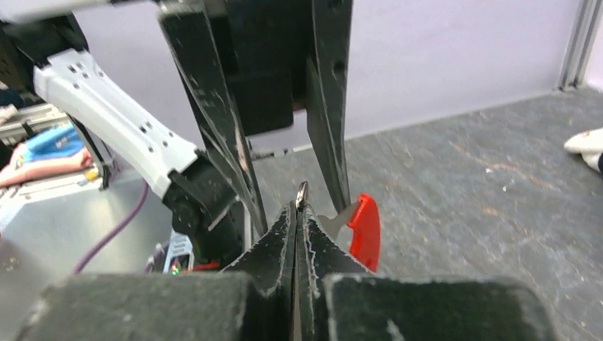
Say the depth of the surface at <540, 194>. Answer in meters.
Its depth is about 0.496 meters.
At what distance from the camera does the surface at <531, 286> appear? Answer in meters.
The surface at <531, 286> sits about 0.388 meters away.
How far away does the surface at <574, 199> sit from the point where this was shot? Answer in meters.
Close to 0.478 meters.
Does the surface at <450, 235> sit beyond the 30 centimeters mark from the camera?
Yes.
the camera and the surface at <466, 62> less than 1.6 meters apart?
Yes.
